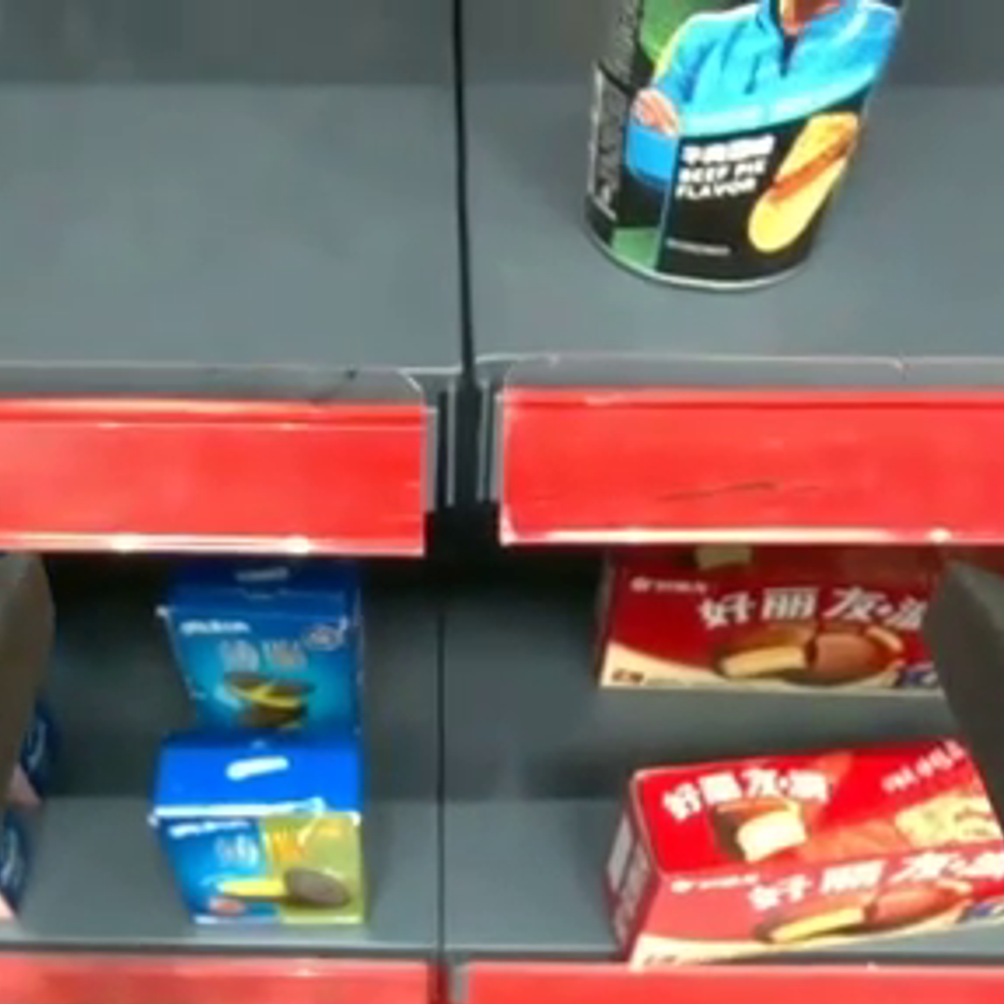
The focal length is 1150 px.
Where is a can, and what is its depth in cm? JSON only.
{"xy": [736, 85], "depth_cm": 26.8}
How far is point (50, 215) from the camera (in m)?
0.337
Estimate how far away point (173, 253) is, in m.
0.324
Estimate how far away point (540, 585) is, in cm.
80.7
